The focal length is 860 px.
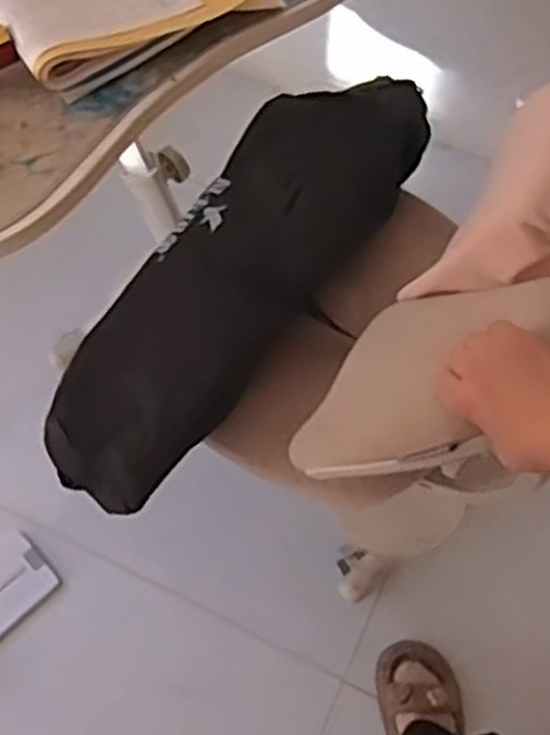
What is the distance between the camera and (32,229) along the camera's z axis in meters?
0.86

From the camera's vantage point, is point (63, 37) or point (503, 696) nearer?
point (63, 37)

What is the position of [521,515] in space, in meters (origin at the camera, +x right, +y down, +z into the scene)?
(0.411, 0.244, 1.451)

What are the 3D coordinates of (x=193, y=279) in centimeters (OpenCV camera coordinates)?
(-9.8, -10.7, 102.9)

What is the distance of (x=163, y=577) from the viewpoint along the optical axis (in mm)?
1510

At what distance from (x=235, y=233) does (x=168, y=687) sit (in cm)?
83.5

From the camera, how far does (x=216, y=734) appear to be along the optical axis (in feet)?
4.81

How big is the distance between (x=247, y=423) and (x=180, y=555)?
0.55m

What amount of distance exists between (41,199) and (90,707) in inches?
37.79

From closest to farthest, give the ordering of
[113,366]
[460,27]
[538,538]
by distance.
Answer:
[113,366], [538,538], [460,27]

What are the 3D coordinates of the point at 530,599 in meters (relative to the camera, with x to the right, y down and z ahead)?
(0.430, 0.386, 1.472)

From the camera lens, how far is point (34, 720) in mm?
1456

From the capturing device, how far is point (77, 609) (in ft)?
4.94

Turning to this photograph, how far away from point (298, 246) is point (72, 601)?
2.647ft

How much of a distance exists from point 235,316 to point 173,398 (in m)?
0.12

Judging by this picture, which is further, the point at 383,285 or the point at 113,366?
the point at 383,285

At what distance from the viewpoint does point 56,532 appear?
4.984 feet

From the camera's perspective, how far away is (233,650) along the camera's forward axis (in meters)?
1.49

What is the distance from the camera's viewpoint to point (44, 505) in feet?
5.05

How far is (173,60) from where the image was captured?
88.8 cm

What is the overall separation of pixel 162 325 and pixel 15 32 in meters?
0.35

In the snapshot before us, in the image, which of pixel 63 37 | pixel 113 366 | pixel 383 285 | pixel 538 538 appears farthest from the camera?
pixel 538 538

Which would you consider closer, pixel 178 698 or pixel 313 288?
pixel 313 288
